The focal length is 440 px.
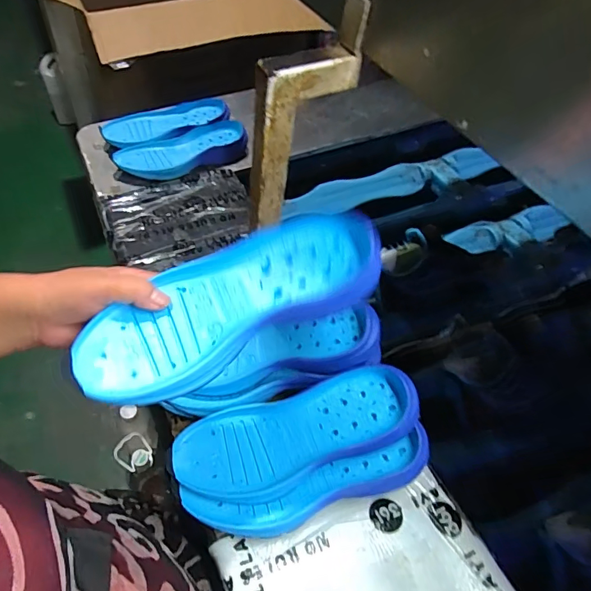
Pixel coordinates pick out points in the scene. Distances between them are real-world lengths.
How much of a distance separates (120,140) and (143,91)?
3.358ft

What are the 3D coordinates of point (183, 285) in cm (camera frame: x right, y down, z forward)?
(-9.1, -0.8, 34.4)

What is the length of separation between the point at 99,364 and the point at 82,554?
0.401 feet

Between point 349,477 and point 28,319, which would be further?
point 349,477

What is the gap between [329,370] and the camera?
0.463m

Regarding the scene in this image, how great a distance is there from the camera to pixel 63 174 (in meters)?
1.758

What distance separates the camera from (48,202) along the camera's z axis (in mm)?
1818

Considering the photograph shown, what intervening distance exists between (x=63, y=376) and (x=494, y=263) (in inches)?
45.43

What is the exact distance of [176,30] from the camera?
39.91 inches

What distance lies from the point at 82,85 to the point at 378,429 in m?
1.879

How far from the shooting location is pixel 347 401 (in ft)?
1.455

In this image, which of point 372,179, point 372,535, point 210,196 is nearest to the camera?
point 372,535

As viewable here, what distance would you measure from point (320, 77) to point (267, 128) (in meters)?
0.053

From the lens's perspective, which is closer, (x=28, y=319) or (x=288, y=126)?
(x=28, y=319)

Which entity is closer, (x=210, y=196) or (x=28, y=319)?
(x=28, y=319)

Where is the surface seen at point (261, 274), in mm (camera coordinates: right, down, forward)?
(-29, -17, 347)

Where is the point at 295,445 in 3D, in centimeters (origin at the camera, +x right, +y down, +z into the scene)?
(-0.3, 14.7, 43.6)

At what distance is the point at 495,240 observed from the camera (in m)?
0.817

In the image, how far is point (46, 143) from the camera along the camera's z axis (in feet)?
5.983

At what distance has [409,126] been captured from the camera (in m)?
0.940

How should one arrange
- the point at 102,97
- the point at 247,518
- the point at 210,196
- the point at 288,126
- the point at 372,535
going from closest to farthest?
the point at 288,126 < the point at 247,518 < the point at 372,535 < the point at 210,196 < the point at 102,97

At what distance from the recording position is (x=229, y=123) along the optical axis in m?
0.814

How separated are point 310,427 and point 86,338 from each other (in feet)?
0.757
